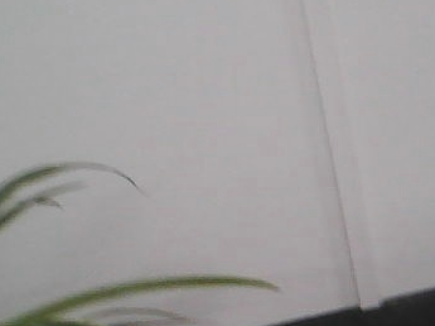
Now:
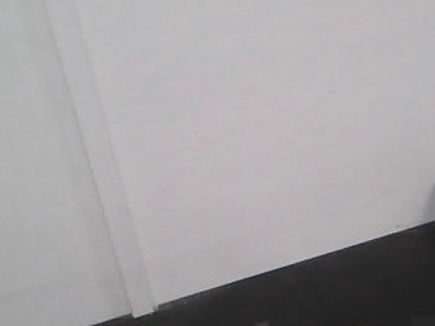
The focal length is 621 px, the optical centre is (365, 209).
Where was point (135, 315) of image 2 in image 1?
[363, 306]
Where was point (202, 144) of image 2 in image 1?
[434, 142]
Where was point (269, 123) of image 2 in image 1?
out of view
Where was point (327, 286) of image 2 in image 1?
out of view
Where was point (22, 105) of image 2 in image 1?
[279, 104]
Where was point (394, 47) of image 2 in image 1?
out of view
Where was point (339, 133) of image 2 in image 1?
out of view
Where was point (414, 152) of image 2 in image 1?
out of view
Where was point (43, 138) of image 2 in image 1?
[294, 135]
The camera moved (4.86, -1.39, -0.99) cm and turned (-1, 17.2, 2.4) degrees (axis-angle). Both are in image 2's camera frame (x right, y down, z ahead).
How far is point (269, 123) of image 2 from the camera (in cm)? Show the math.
Match in image 1: out of view, so can't triangulate
Depth by eye ≈ 75.1 cm
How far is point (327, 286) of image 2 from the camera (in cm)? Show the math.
Match in image 1: out of view, so can't triangulate
Depth by eye ≈ 77.3 cm
